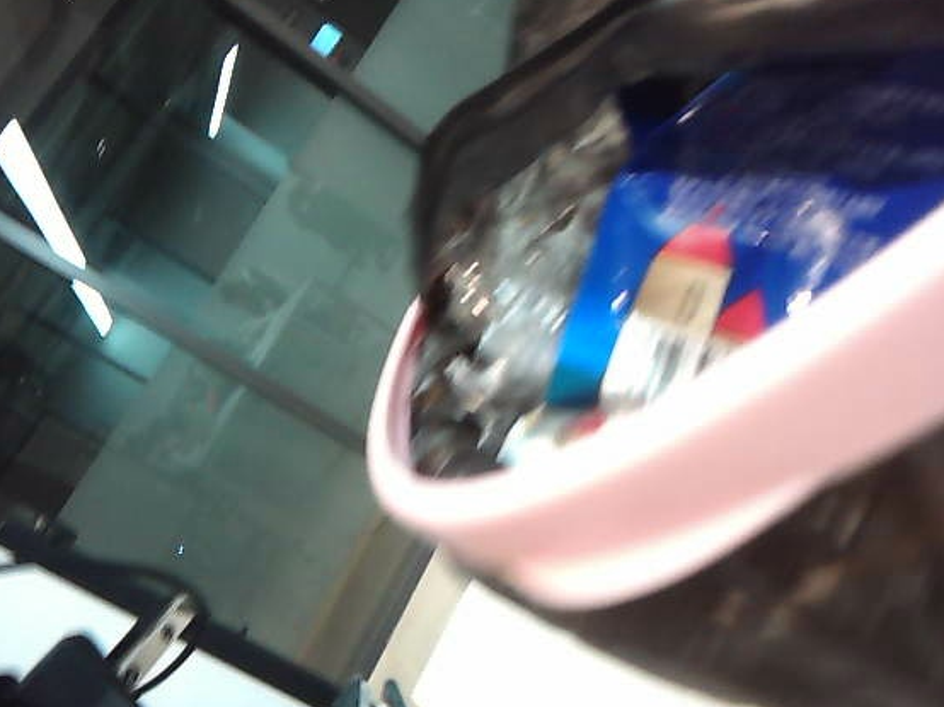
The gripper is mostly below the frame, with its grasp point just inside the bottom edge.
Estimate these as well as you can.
Q: Need depth of the blue packet at pixel x=801, y=164 from the camera. Use mm. Return JSON.
A: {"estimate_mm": 131}
Q: In this wrist-cam shot, is the blue packet at pixel x=801, y=164 right of the fingers? Return JSON.
A: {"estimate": true}
Q: Tell me whether the hand should shift up or down, as the wrist camera sees it, to point at the blue packet at pixel x=801, y=164. Return JSON.
A: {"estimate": "up"}
